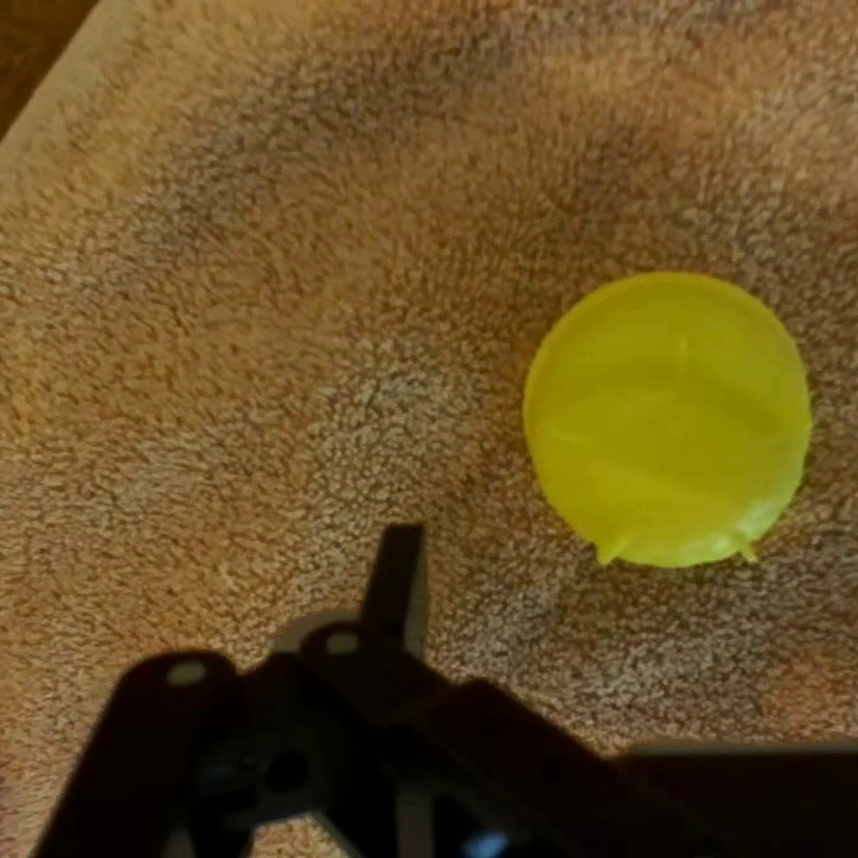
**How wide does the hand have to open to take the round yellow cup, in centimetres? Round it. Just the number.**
6

